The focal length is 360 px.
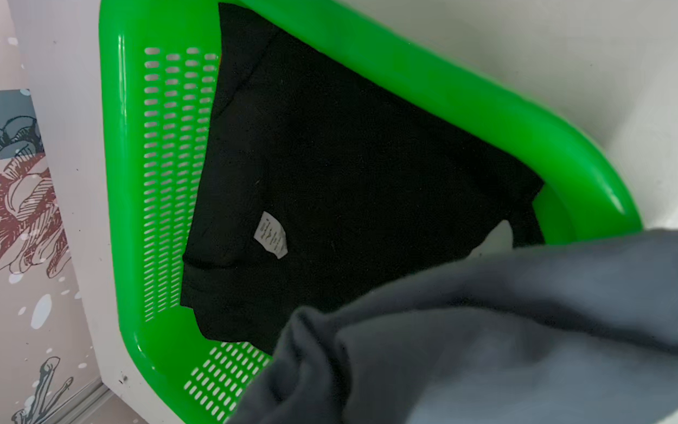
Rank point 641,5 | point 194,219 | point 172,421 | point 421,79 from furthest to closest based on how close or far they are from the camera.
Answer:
point 172,421, point 194,219, point 641,5, point 421,79

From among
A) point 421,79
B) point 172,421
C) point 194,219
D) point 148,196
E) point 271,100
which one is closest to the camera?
point 421,79

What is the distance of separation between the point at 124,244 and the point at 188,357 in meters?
0.13

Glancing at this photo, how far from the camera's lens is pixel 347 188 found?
236 mm

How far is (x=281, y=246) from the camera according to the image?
0.29m

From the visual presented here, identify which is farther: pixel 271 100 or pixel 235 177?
pixel 235 177

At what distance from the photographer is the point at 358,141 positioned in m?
0.22

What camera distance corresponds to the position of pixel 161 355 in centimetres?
34.8

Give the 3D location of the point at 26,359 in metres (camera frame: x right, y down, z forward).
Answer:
(-0.551, 0.241, 0.650)

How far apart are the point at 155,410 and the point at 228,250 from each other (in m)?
0.55

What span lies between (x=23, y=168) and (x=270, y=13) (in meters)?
0.56

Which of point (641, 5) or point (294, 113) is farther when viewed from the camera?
point (294, 113)

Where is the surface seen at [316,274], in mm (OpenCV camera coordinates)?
(-17, 44, 280)

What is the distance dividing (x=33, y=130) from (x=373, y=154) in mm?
525

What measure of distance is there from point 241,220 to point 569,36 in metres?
0.23

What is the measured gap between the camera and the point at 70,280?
0.65 m

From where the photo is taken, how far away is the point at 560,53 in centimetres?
17.8

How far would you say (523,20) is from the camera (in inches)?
7.09

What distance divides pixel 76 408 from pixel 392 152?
0.89 metres

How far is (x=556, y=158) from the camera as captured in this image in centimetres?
11.8

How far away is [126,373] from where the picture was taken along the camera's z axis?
26.84 inches

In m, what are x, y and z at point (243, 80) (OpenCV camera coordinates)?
(-0.061, -0.078, 0.229)

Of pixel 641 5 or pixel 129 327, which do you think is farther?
pixel 129 327
